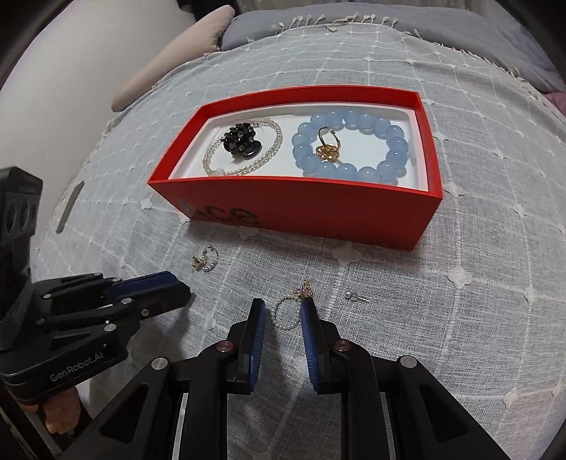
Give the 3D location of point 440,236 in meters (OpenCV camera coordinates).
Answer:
(0.100, -0.009, 0.114)

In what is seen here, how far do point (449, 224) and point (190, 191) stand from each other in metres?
0.172

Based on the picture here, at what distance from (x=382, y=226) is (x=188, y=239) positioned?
0.148 metres

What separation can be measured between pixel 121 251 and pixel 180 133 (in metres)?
0.147

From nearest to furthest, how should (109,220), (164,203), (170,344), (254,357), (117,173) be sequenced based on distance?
(254,357)
(170,344)
(164,203)
(109,220)
(117,173)

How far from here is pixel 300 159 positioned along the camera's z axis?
0.121 metres

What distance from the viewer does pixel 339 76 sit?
0.224 metres

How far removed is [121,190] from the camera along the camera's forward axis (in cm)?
26.2

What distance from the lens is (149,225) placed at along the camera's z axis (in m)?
0.195

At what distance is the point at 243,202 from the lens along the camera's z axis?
124mm

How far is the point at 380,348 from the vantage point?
10.0cm

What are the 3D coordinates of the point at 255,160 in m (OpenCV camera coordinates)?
(-0.019, -0.057, 0.131)

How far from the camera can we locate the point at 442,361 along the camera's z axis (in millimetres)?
85

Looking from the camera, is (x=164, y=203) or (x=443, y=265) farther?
(x=164, y=203)

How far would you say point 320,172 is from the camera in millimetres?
111

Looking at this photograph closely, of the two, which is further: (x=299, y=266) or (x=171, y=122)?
(x=171, y=122)

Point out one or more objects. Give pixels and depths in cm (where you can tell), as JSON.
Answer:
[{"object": "pearl hoop earring", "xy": [292, 311]}, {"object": "red box", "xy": [318, 212], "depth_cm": 11.1}, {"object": "blue bead bracelet", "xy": [350, 147]}, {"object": "gold charm", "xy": [204, 264], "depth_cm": 15.6}, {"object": "gold ring", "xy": [327, 147]}]

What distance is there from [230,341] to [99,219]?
0.338 metres
